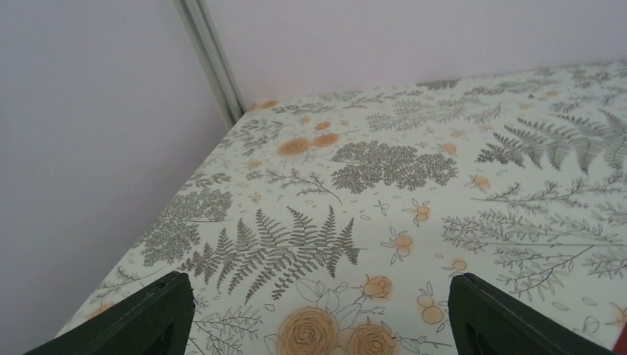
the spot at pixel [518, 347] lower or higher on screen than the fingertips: Lower.
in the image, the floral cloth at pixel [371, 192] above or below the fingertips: Above.
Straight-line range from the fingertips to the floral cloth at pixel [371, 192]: 21.0 cm.
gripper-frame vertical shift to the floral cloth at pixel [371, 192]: 6.8 cm down.
